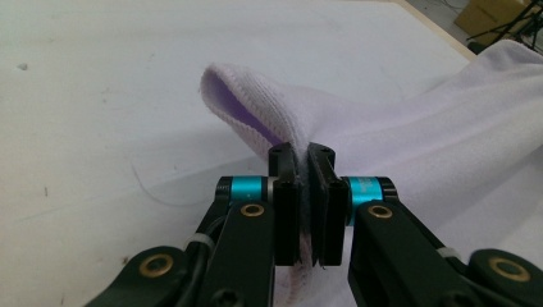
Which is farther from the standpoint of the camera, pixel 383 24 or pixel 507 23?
pixel 507 23

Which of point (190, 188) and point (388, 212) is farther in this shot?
point (190, 188)

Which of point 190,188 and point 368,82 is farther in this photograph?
point 368,82

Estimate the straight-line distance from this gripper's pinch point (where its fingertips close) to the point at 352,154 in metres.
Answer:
0.09

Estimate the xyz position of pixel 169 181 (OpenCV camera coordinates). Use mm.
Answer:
(-61, 17, 167)

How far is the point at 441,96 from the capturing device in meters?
0.27

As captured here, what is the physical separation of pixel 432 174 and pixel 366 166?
46 mm

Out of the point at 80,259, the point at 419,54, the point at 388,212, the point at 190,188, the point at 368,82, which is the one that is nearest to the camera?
the point at 388,212

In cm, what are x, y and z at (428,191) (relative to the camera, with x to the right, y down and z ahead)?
(10.6, 2.6, 18.8)

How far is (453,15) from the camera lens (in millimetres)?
2540

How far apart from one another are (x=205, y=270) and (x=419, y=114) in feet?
0.81

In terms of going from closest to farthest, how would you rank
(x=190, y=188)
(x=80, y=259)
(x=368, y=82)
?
(x=80, y=259), (x=190, y=188), (x=368, y=82)

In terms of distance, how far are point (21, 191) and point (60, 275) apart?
5.1 cm

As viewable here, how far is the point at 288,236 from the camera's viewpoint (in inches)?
3.22

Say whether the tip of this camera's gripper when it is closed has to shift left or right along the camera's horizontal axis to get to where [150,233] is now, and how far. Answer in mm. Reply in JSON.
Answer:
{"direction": "left", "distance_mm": 74}

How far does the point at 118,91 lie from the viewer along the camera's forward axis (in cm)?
19.6

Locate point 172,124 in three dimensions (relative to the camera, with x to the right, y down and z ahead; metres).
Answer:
(-0.069, -0.020, 0.192)

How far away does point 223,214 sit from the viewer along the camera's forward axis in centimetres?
7.9

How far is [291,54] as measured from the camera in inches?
11.30

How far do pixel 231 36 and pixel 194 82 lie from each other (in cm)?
8.3

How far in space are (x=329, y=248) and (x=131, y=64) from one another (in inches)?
8.17

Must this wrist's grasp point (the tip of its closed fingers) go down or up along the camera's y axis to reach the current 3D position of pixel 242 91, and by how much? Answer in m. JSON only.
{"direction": "up", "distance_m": 0.035}

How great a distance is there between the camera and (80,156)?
0.525 ft

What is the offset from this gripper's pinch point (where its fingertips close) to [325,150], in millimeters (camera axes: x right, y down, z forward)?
(11, -9, -7)

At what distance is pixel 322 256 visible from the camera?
0.08 metres

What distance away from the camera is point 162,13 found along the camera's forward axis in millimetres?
267

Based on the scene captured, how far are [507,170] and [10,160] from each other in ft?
1.28
